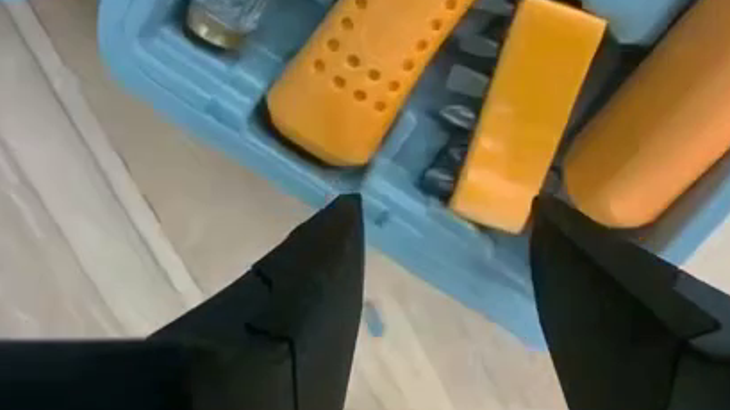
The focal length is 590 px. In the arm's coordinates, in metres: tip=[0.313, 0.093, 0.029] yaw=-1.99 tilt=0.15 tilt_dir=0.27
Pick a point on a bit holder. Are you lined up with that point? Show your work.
Bit holder: pixel (518, 102)
Spot straight below the gripper: (467, 205)
Offset right in the picture ~ 0.010 m
Offset up in the picture ~ 0.022 m
Picture right, in the arm's axes = (cos(yaw), sin(yaw)) = (cos(-1.99), sin(-1.99)) = (-0.407, -0.913)
Picture up, in the arm's axes = (-sin(yaw), cos(yaw)) = (0.913, -0.407)
Move = offset right * picture right + offset up * picture up = 0.010 * (-0.407, -0.913) + 0.022 * (0.913, -0.407) = (0.016, -0.018) m
Target = tip + move = (0.313, 0.093) + (0.016, -0.018) = (0.329, 0.075) m
Distance to move = sqrt(0.016**2 + (-0.018)**2) = 0.024 m
Lined up (within 0.02 m)? 0.024 >= 0.02, so no
